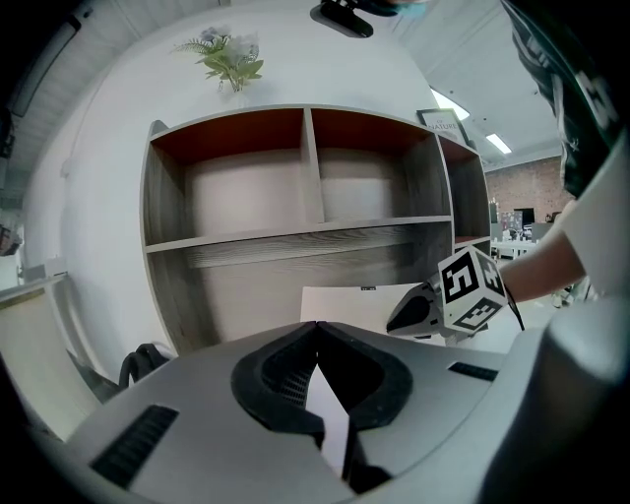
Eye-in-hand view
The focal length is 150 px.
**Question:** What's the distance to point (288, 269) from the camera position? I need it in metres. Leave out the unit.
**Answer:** 0.357

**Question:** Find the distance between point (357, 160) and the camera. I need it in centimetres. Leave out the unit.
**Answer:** 36.3

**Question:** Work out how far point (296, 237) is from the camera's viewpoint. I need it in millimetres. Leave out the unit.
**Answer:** 341

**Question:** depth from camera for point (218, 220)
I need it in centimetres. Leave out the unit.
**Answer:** 31.9

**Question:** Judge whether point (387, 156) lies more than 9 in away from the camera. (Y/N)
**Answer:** Y

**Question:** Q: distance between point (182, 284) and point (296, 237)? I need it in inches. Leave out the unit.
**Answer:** 11.5

